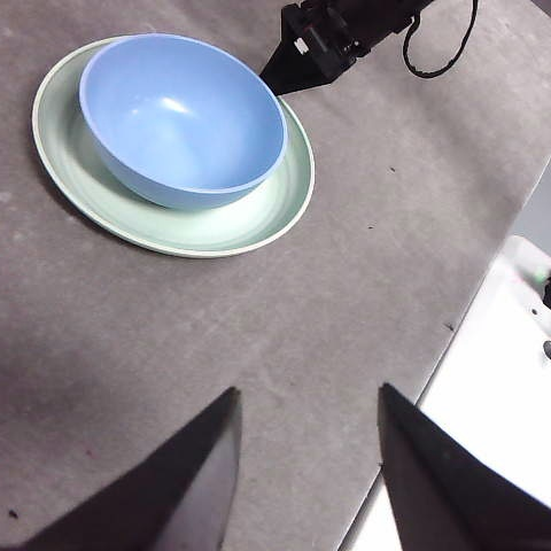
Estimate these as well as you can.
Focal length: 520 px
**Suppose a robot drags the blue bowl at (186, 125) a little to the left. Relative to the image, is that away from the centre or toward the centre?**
away from the centre

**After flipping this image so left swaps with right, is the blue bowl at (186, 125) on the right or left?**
right

